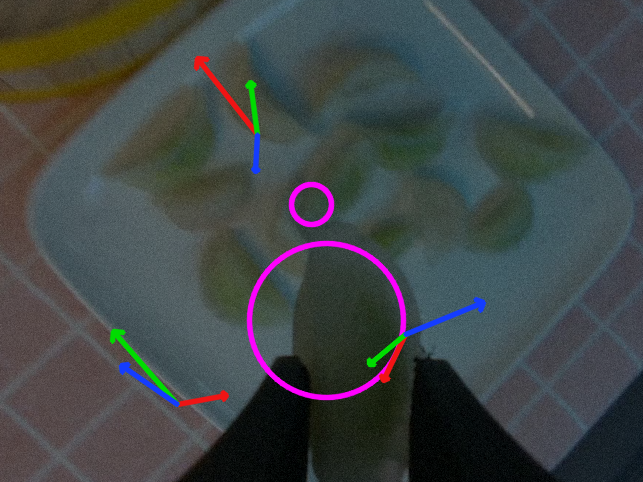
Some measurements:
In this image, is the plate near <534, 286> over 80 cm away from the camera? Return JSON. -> {"answer": false}
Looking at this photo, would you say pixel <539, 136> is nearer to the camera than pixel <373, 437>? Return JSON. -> {"answer": false}
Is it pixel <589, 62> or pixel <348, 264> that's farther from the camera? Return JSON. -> {"answer": "pixel <589, 62>"}
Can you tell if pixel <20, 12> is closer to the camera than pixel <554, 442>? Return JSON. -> {"answer": true}
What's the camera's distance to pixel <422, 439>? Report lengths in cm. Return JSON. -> {"answer_cm": 9}
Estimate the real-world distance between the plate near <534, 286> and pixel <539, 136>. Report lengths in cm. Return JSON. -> {"answer_cm": 8}
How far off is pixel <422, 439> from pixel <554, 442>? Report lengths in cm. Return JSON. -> {"answer_cm": 29}
